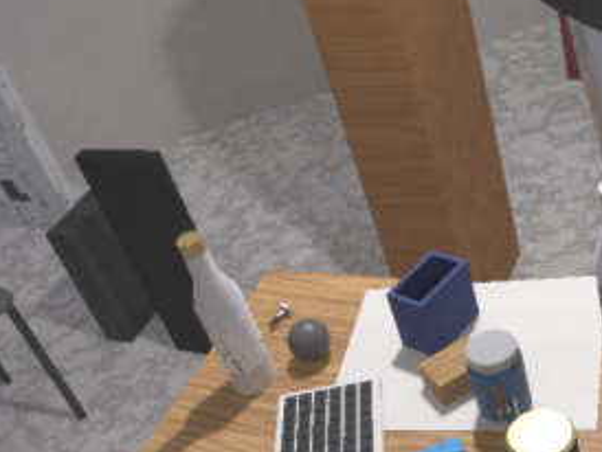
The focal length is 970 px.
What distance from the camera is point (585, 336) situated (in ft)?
3.73

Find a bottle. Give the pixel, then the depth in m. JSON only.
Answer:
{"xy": [227, 319], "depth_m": 1.172}

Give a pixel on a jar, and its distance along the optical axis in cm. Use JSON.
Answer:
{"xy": [497, 376], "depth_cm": 102.2}

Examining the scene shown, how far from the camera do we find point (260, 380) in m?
1.23

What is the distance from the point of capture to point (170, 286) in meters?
2.71

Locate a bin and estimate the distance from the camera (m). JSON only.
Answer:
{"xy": [440, 310], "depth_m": 1.167}

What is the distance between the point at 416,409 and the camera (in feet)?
3.70

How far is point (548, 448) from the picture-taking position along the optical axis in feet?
2.85
